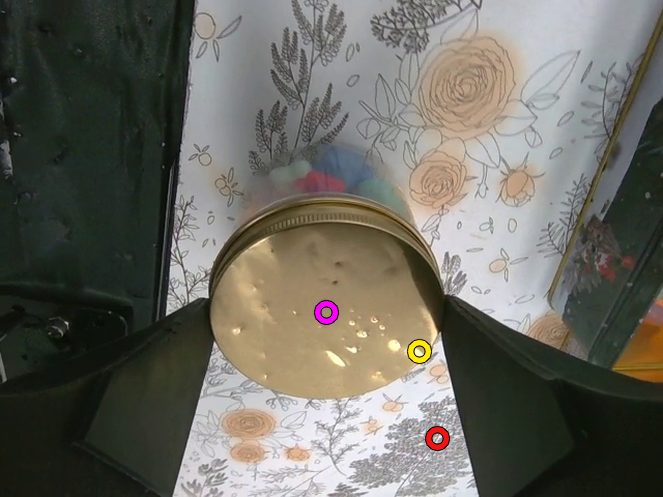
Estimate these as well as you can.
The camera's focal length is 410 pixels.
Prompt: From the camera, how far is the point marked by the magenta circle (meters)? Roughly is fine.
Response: ~0.14 metres

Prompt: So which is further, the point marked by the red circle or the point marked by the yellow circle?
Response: the point marked by the red circle

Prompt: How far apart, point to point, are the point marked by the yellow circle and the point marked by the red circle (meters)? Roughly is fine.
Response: ~0.21 metres

